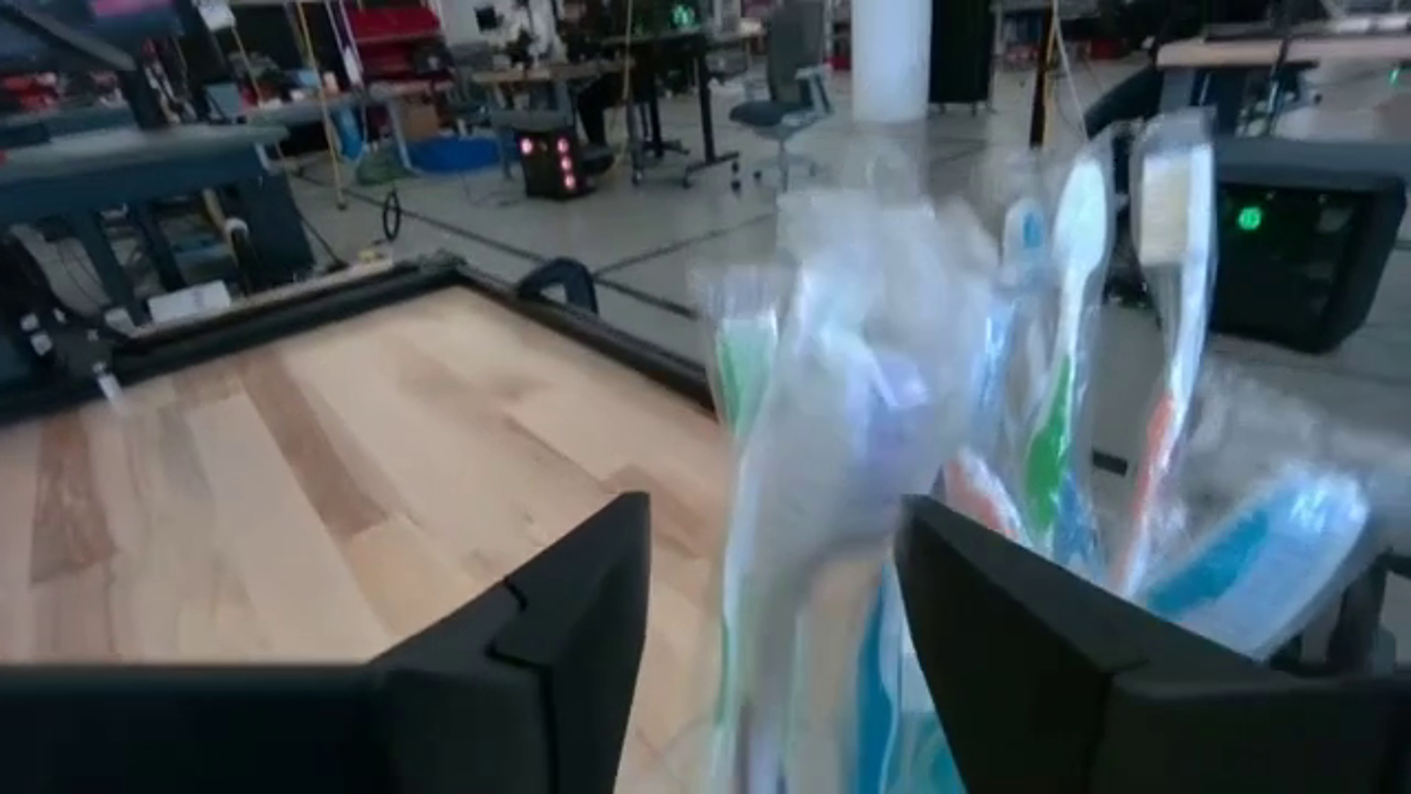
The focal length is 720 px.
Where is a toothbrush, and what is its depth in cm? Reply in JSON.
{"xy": [1178, 173], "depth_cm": 19.0}
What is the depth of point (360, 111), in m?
5.569
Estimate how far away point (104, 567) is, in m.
0.378
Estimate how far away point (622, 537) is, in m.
0.087
